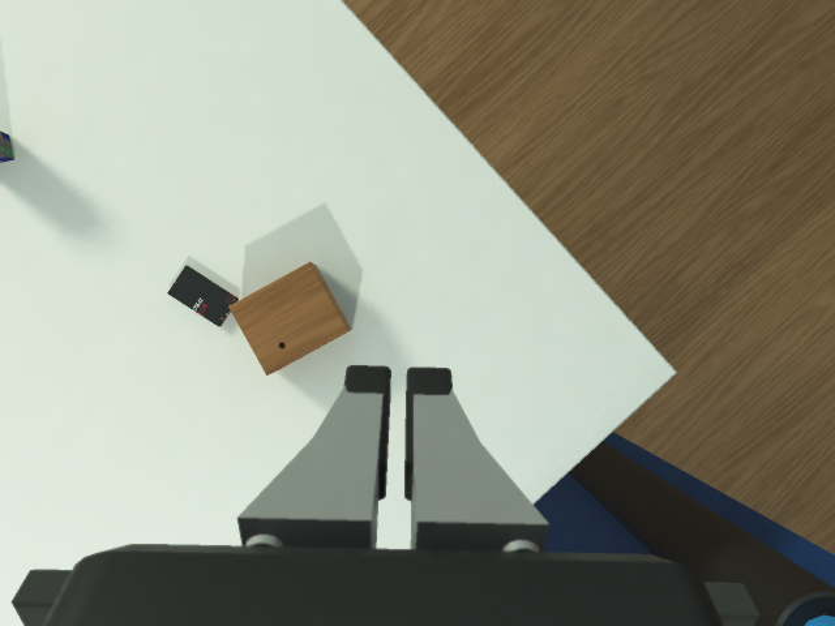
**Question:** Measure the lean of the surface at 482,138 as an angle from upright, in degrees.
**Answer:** 90°

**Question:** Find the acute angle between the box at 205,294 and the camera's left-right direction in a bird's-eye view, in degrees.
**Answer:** 33°

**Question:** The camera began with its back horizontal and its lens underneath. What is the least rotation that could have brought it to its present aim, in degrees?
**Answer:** 1°

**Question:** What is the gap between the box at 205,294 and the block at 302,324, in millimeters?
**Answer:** 5 millimetres

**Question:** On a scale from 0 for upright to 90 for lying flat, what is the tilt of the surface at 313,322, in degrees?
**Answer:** 90°

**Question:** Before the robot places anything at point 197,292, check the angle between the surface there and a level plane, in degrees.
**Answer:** 0°

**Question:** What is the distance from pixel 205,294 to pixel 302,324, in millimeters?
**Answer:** 94 millimetres

